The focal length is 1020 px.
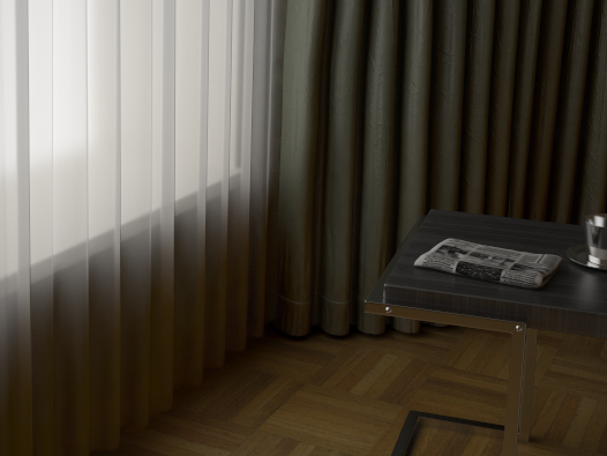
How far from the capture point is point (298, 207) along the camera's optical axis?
107 inches

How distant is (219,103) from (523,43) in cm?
96

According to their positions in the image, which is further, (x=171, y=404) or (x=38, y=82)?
(x=171, y=404)

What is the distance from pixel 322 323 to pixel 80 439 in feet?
3.06

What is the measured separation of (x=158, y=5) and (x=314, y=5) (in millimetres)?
576

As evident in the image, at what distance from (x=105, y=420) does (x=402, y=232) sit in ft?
3.27

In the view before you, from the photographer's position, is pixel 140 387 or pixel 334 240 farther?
pixel 334 240

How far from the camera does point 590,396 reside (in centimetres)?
259

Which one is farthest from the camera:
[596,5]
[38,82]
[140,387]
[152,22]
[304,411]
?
[596,5]

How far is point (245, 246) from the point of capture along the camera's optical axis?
2.59m

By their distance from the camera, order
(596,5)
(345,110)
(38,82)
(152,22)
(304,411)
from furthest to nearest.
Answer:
(596,5)
(345,110)
(304,411)
(152,22)
(38,82)

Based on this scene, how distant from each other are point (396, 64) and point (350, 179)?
33 cm

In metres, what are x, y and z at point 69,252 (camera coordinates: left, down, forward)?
(0.45, 0.04, 1.98)

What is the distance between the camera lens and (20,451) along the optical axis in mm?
1926

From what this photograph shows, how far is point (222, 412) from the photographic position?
245 cm

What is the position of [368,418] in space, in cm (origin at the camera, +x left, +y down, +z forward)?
(-15, 44, 245)

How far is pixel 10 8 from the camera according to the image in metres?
1.69

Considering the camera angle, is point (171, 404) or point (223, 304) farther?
point (223, 304)

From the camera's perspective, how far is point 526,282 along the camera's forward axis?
1802mm

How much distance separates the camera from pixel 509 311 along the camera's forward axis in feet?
5.77

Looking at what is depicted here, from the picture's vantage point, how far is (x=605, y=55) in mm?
2966

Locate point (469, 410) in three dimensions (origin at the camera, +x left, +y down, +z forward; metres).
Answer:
(-0.40, 0.43, 2.50)

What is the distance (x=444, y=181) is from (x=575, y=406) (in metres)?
0.67
